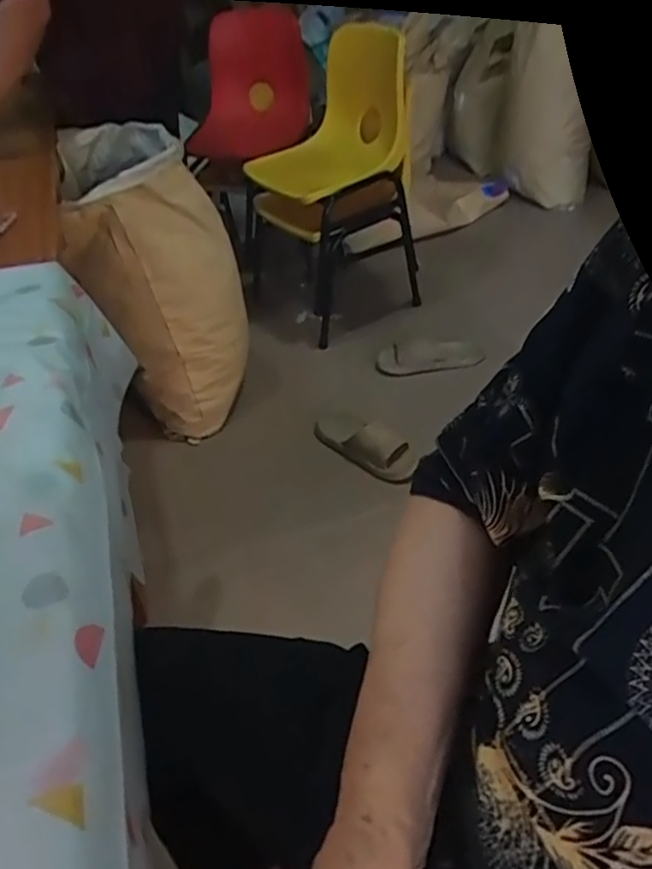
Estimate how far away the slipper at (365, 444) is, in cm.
140.6
